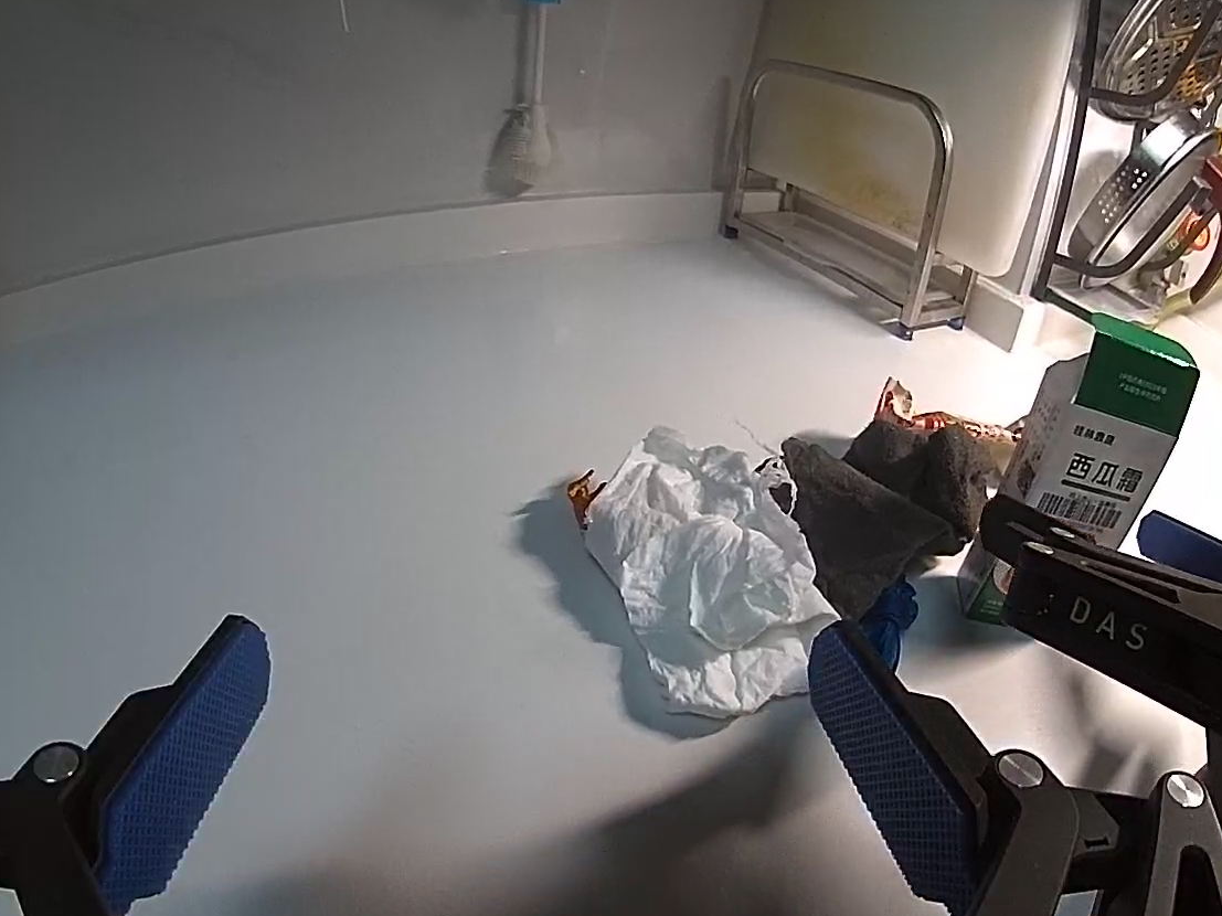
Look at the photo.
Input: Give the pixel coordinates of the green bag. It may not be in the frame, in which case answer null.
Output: null
Input: Edge to edge, how wide is the crumpled white tissue? It may not be in the frame, in which case answer null.
Output: approx. 6.4 cm
Input: Point to the small blue scrap. It may not be in the frame, in which case answer null.
Output: (894,607)
Input: Give the depth of the brush relative to the camera. It may not be in the frame, in which case answer null.
Output: approx. 44.7 cm
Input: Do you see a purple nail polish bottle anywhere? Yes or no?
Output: no
